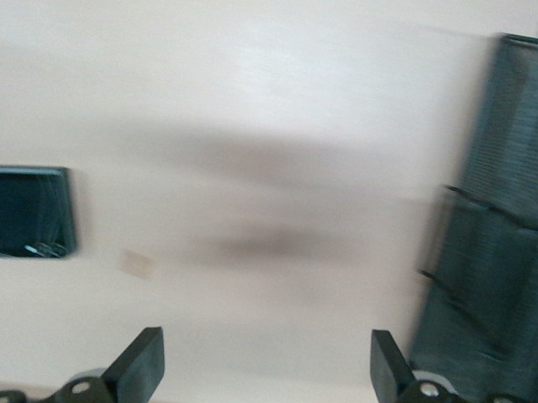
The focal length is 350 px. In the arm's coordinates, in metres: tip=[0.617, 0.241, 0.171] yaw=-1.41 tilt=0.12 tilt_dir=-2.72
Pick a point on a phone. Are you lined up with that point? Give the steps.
Phone: pixel (34, 212)
Going straight down, the gripper lands at: (274, 228)
Offset right in the image: about -0.216 m
Offset up in the image: about 0.023 m
Image right, in the arm's axes = (cos(yaw), sin(yaw)) = (cos(-1.41), sin(-1.41)) = (0.160, -0.987)
Image up, in the arm's axes = (-sin(yaw), cos(yaw)) = (0.987, 0.160)
Move = offset right * image right + offset up * image up = -0.216 * (0.160, -0.987) + 0.023 * (0.987, 0.160) = (-0.012, 0.217) m
New position = tip + move = (0.617, 0.241) + (-0.012, 0.217) = (0.605, 0.458) m
Length of the move = sqrt((-0.012)^2 + 0.217^2) = 0.217 m
Lined up (within 0.02 m)? 0.217 >= 0.02, so no
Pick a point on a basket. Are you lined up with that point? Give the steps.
Basket: pixel (518, 217)
Going straight down, the gripper lands at: (274, 228)
Offset right in the image: about 0.160 m
Offset up in the image: about 0.035 m
Image right, in the arm's axes = (cos(yaw), sin(yaw)) = (cos(-1.41), sin(-1.41)) = (0.160, -0.987)
Image up, in the arm's axes = (-sin(yaw), cos(yaw)) = (0.987, 0.160)
Move = offset right * image right + offset up * image up = 0.160 * (0.160, -0.987) + 0.035 * (0.987, 0.160) = (0.060, -0.152) m
New position = tip + move = (0.617, 0.241) + (0.060, -0.152) = (0.677, 0.089) m
Length of the move = sqrt(0.060^2 + (-0.152)^2) = 0.163 m
Lined up (within 0.02 m)? 0.163 >= 0.02, so no
